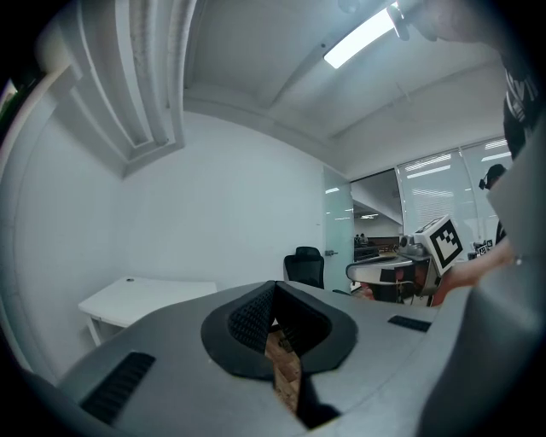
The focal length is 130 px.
[request] farther from camera: point [293, 179] or point [354, 153]?
[reply] Point [354, 153]
[request] Judging from the image, how far is point [176, 205] from point [261, 143] in cm?
[reply] 119 centimetres
[request] depth of point [176, 205]
Report lengths in cm.
[reply] 98 centimetres
[request] Which lies at a shorter distance from the camera: point [156, 244] or point [355, 147]?
[reply] Point [156, 244]
